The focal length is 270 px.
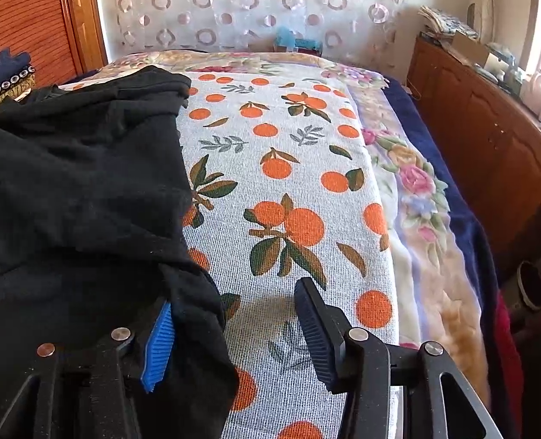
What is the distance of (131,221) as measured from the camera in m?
0.135

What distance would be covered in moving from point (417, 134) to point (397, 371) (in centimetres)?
91.1

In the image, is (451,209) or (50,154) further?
(451,209)

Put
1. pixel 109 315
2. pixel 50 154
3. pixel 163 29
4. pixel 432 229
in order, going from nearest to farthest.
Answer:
pixel 109 315 < pixel 50 154 < pixel 432 229 < pixel 163 29

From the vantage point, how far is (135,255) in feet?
0.399

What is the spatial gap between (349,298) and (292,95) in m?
0.231

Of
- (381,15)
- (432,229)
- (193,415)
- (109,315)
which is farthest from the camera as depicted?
(381,15)

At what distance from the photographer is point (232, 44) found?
167.4 centimetres

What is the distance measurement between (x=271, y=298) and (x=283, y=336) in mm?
20

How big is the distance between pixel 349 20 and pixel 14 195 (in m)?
2.007

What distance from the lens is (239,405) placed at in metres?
0.096

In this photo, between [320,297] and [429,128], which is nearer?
[320,297]

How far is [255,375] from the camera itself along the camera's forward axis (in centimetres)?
10.6

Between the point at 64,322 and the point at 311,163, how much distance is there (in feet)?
0.637

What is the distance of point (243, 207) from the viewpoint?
169 mm

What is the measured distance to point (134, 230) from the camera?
13.0cm

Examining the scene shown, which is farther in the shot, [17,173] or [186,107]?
[186,107]

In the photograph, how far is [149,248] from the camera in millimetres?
123

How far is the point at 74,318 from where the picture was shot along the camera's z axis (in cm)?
10.4

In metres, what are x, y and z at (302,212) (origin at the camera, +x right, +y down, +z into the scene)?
(0.020, -0.004, 0.170)

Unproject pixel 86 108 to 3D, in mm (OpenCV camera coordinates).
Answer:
(-155, -97, 178)

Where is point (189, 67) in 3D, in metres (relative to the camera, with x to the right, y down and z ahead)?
(-0.339, -0.671, 1.022)

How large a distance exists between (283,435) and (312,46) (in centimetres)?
193.8
